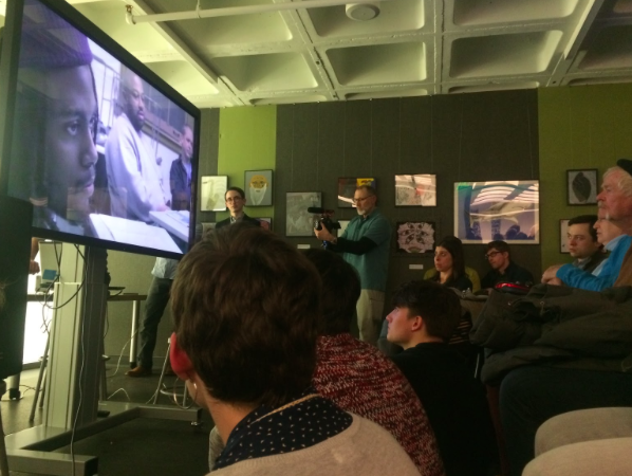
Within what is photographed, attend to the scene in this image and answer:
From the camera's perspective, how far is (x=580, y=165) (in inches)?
178

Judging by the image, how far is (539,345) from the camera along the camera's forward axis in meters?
1.62

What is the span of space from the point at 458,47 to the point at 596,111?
57.6 inches

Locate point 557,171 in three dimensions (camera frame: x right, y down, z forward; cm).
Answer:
(214, -59, 458)

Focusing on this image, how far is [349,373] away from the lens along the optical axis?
1.03 metres

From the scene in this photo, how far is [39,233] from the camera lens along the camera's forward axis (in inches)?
74.5

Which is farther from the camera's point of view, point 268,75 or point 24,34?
point 268,75

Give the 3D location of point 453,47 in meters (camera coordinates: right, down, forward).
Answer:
(1.09, -1.51, 4.06)

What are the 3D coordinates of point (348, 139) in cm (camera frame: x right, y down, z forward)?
(31, -96, 500)

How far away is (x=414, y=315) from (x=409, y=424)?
74cm

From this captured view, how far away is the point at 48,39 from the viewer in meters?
1.97

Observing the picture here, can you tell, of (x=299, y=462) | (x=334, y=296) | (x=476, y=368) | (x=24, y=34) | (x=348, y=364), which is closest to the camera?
(x=299, y=462)

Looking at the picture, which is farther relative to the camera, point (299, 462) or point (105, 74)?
point (105, 74)

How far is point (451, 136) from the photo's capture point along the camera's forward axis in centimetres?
480

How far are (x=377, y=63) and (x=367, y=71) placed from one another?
0.11 meters

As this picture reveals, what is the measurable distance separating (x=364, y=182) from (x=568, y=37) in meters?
2.03

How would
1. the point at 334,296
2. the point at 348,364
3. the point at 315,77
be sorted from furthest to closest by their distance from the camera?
the point at 315,77
the point at 334,296
the point at 348,364

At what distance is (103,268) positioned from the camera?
8.24ft

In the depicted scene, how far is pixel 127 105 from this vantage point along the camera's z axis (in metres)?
2.45

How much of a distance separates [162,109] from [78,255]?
92 cm

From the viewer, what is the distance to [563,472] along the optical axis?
0.81 meters

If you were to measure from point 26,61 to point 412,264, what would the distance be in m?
3.60

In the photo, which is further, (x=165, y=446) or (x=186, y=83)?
(x=186, y=83)
